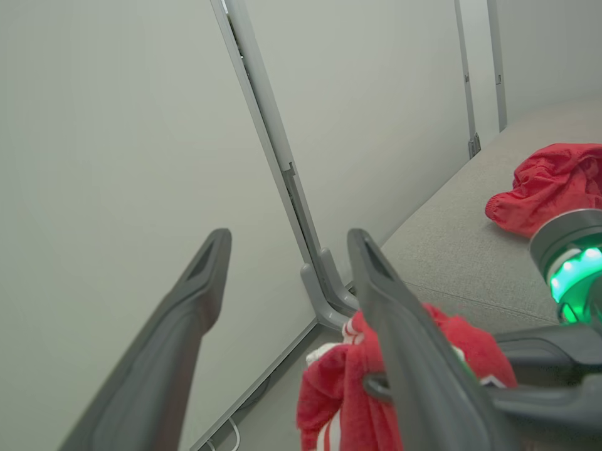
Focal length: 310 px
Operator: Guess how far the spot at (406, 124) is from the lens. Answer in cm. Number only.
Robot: 107.6
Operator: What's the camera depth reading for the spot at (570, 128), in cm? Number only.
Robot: 70.3
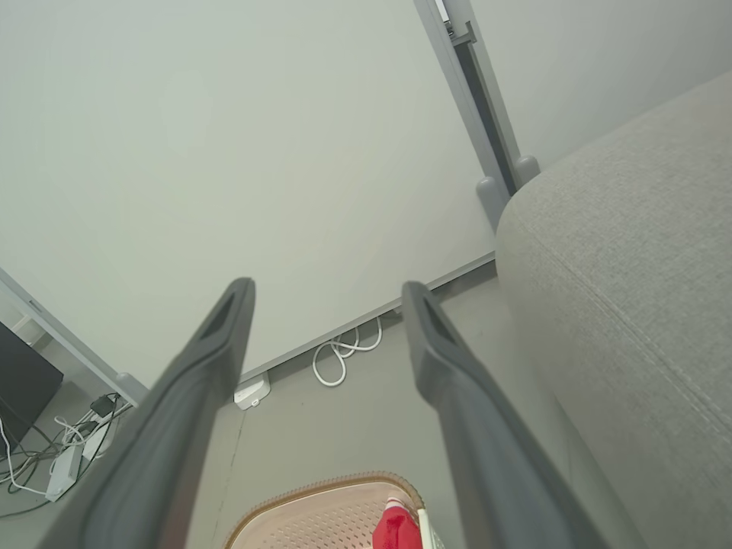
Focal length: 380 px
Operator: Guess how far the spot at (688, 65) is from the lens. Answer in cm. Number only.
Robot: 68.4
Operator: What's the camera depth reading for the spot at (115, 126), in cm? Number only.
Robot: 61.3
